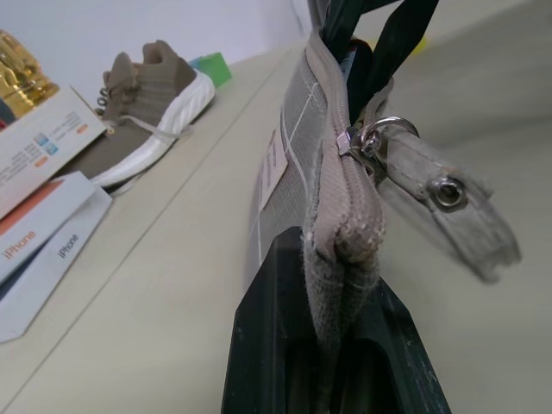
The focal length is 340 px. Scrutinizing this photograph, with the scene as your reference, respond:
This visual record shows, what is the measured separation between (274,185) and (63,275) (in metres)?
0.255

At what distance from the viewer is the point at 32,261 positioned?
29.2 centimetres

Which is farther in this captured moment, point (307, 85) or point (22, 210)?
point (22, 210)

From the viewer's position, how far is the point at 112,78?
43.3 cm

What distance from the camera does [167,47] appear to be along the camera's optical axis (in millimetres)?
493

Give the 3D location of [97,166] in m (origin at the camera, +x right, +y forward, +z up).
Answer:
(-0.209, 0.398, 0.048)

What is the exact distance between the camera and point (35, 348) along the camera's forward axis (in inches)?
9.41

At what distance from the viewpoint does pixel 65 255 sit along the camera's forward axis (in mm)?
312

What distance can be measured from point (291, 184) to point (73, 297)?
0.765ft

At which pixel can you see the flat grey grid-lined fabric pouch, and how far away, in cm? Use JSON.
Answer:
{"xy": [297, 147], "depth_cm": 12.8}

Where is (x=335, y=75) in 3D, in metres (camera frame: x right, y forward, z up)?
(0.018, 0.104, 0.041)

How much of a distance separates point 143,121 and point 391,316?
43.3cm

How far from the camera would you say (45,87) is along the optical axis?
0.500 m

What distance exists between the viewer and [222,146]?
37.9cm

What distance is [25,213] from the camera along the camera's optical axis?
31.1cm

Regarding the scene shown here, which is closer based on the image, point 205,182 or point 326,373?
point 326,373

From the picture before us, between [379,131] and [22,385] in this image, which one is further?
[22,385]

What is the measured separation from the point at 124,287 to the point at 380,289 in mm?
228
